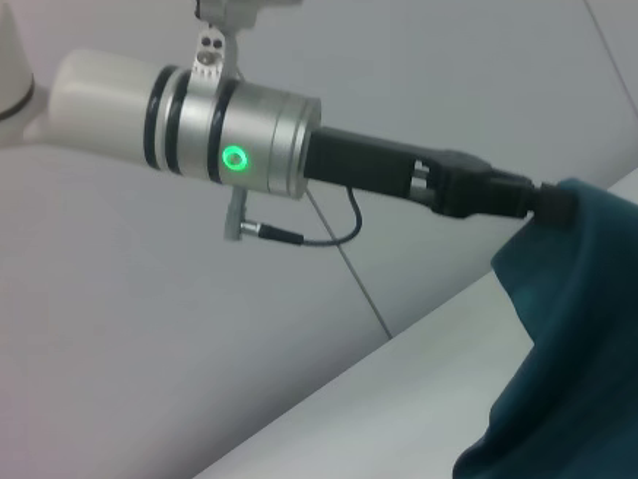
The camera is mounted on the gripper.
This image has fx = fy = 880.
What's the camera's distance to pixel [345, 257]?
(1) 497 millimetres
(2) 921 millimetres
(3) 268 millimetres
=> 2
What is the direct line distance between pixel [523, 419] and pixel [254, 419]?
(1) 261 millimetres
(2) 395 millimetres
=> 2
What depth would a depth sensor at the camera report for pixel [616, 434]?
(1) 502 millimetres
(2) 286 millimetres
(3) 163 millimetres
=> 1
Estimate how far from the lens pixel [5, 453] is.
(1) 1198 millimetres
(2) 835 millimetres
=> 2
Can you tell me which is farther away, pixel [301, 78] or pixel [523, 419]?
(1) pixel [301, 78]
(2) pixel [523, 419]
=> 1
